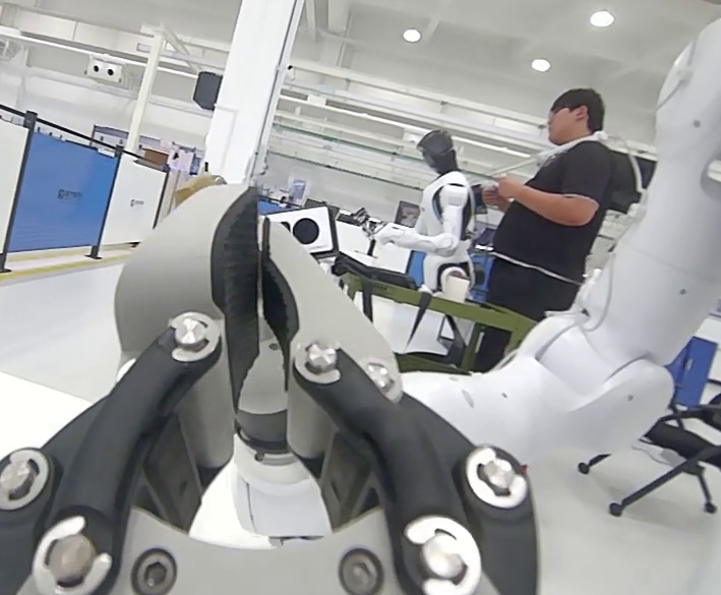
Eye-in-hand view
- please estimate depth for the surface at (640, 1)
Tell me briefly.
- It's roughly 5.25 meters from the lens.
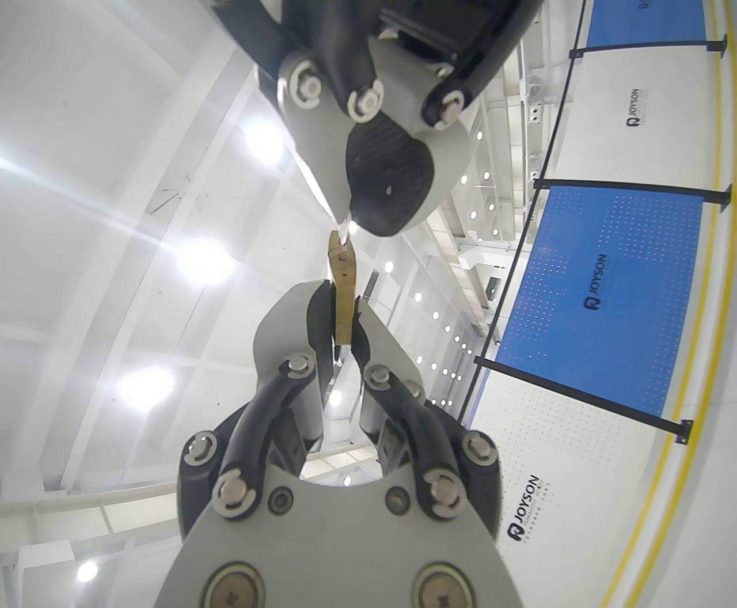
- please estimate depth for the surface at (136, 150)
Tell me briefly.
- It's roughly 5.74 meters from the lens.
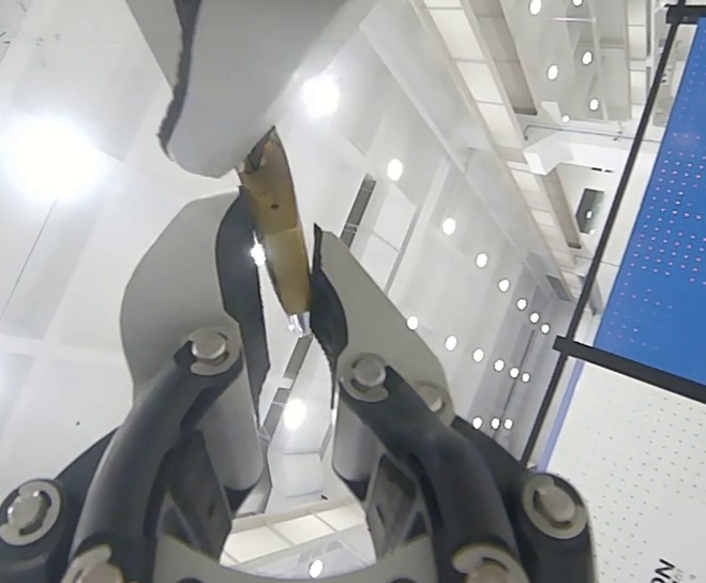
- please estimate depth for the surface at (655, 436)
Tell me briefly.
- It's roughly 1.44 meters from the lens.
